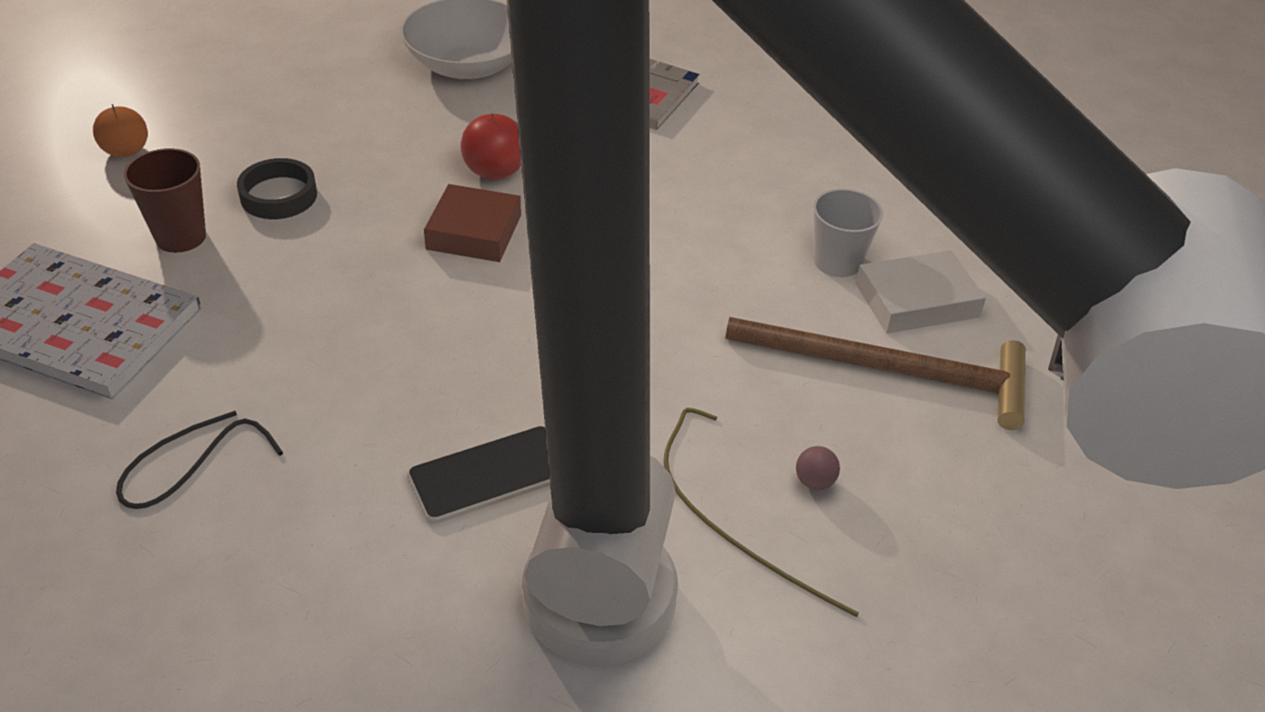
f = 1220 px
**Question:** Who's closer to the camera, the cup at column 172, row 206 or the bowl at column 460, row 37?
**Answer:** the cup

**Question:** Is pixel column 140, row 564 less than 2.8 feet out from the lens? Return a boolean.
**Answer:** false

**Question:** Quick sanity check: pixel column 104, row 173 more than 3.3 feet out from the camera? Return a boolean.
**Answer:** true

